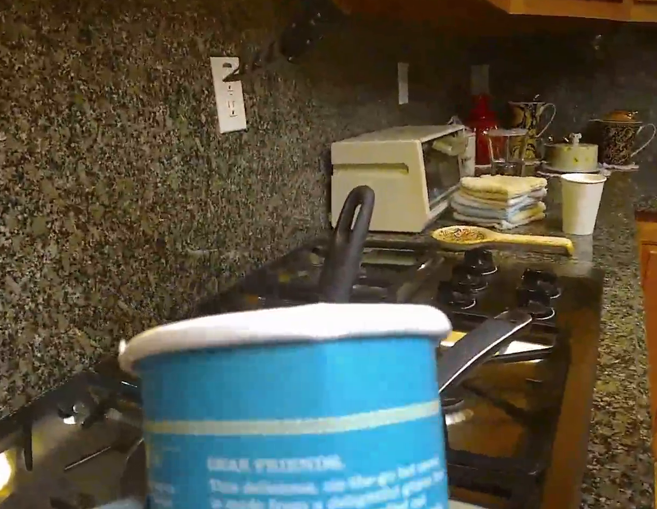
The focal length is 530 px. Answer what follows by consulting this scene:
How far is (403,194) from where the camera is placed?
109.7 centimetres

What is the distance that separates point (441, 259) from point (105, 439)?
0.60m

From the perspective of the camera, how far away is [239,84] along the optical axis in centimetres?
89.1

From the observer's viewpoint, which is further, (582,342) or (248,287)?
(248,287)

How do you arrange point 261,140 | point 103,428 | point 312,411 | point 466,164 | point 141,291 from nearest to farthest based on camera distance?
point 312,411 → point 103,428 → point 141,291 → point 261,140 → point 466,164

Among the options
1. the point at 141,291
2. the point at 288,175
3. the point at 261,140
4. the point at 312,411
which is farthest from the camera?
the point at 288,175

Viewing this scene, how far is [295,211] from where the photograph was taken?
107.3 cm

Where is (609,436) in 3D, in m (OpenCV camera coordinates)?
(0.250, 0.153, 0.436)

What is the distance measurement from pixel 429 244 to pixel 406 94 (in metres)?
0.77

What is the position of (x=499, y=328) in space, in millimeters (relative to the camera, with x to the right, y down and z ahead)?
(115, 47, 350)

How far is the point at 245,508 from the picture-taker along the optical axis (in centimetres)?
8.0

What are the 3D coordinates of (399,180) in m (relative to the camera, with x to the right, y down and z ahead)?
(0.145, -0.151, 1.100)

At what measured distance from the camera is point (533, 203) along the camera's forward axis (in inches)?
44.96

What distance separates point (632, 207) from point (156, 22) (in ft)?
3.71

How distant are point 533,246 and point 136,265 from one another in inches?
25.74

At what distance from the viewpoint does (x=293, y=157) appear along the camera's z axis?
1.05m

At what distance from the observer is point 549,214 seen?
3.844 feet

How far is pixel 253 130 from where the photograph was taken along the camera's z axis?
3.063ft

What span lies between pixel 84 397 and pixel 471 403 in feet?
1.30

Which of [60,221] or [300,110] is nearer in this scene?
[60,221]

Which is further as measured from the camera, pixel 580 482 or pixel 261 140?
pixel 261 140

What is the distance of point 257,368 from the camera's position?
8.5 cm

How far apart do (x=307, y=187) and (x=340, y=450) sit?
104.9 cm
